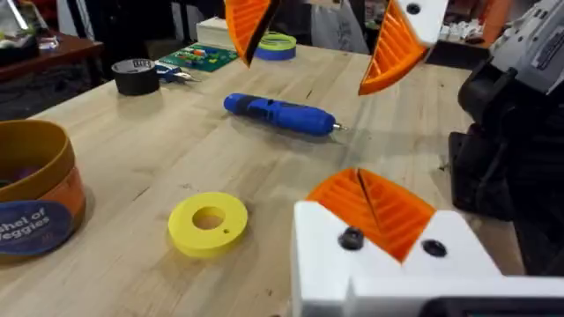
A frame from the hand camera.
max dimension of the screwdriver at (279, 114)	21.9 cm
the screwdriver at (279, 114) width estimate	4.7 cm
